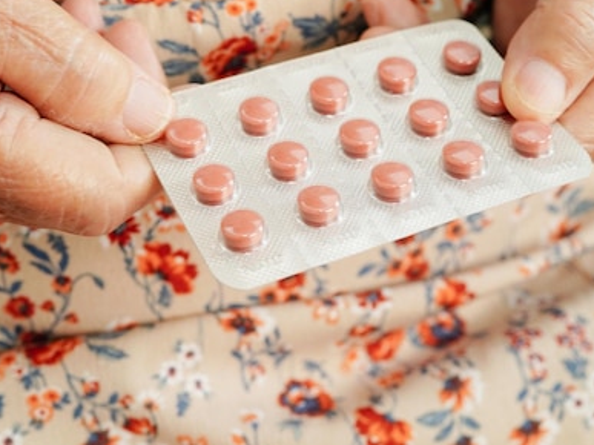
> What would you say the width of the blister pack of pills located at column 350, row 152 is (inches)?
2.0
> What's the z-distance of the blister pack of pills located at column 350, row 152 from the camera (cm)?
38.1
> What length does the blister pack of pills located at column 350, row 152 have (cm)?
10.3
